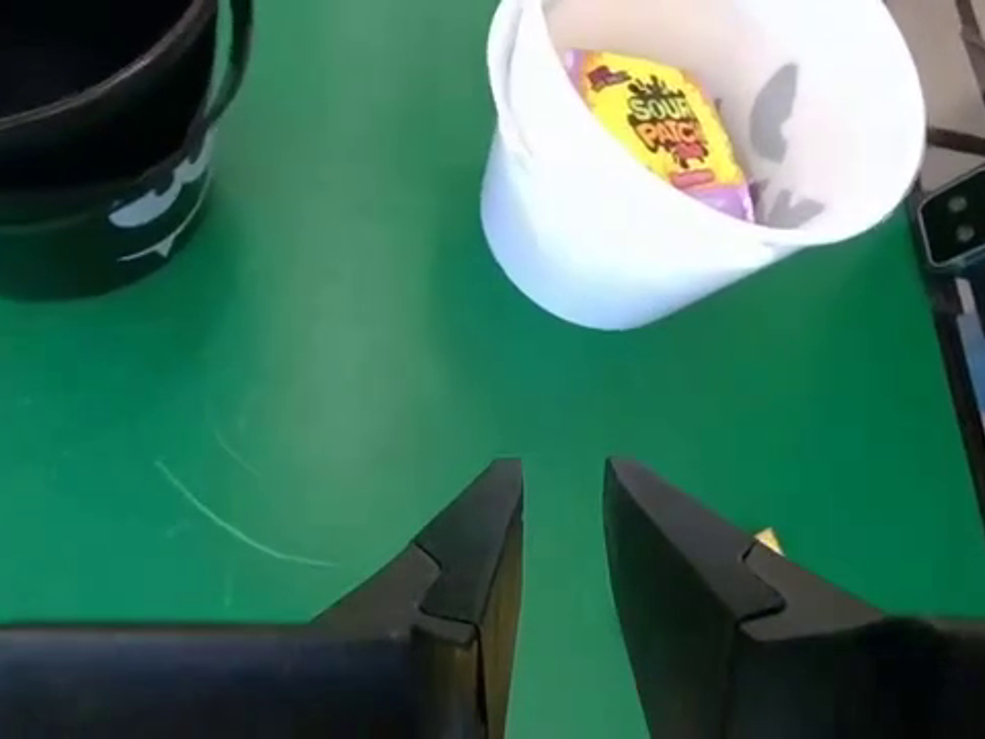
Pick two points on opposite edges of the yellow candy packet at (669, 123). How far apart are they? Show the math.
True size ≈ 8.7 cm
Endpoints: (598, 52), (752, 206)
Apparent size = √((752 - 598)² + (206 - 52)²) = 218 px
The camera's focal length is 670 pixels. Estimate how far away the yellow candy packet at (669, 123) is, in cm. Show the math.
Depth = focal length · true size / apparent size = 670 · 8.7 / 218 = 26.7 cm
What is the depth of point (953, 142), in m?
1.76
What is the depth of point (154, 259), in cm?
23.9
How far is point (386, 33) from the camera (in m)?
0.32
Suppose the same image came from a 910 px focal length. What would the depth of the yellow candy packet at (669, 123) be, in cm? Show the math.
Depth = focal length · true size / apparent size = 910 · 8.7 / 218 = 36.3 cm
